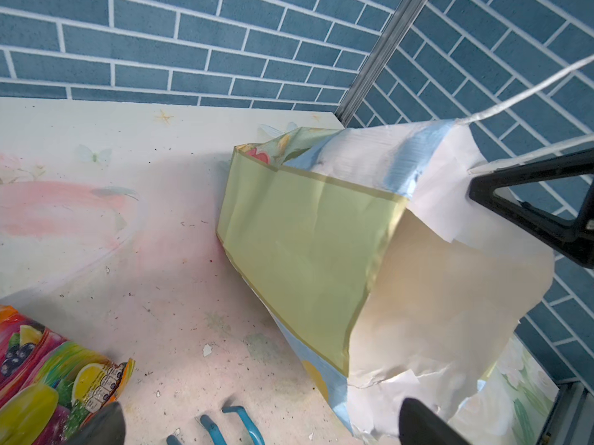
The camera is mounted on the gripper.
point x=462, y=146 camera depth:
8.5 in
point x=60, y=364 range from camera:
7.2 in
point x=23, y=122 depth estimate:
13.0 in
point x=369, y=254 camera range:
6.9 in
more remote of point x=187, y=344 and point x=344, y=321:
point x=187, y=344
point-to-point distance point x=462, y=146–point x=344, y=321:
5.5 in
